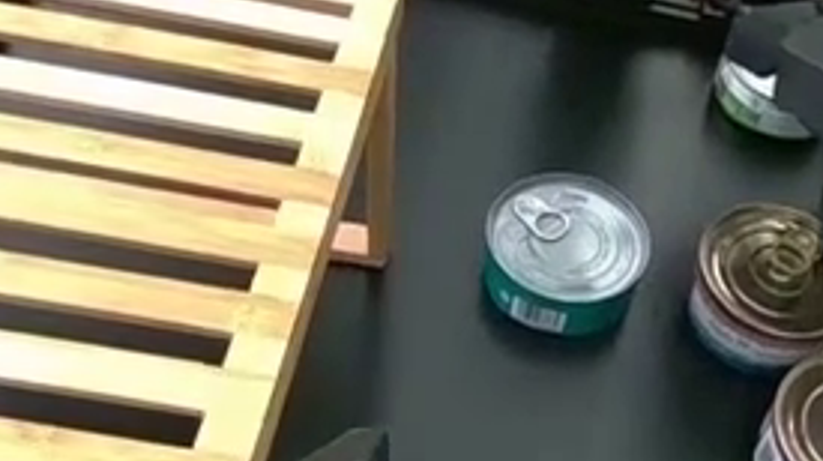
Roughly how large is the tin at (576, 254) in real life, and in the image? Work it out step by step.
Physical span ≈ 8.2 cm
Endpoints: (489, 254), (647, 254)
Span in the image = 647 - 489 = 158 px
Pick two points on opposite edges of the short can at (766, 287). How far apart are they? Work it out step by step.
Physical span ≈ 8.2 cm
Endpoints: (707, 344), (818, 239)
Span in the image = √((818 - 707)² + (344 - 239)²) = 153 px
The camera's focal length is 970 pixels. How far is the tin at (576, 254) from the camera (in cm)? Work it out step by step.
Depth = focal length × physical span / span in the image = 970 × 8.2 / 158 = 50.3 cm
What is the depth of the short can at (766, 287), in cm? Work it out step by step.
Depth = focal length × physical span / span in the image = 970 × 8.2 / 153 = 52.0 cm
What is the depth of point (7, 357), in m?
0.27
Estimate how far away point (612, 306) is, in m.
0.49
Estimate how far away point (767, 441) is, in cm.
44.4
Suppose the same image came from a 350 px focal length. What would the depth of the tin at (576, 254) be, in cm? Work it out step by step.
Depth = focal length × physical span / span in the image = 350 × 8.2 / 158 = 18.2 cm
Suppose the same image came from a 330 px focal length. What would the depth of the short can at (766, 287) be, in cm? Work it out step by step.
Depth = focal length × physical span / span in the image = 330 × 8.2 / 153 = 17.7 cm
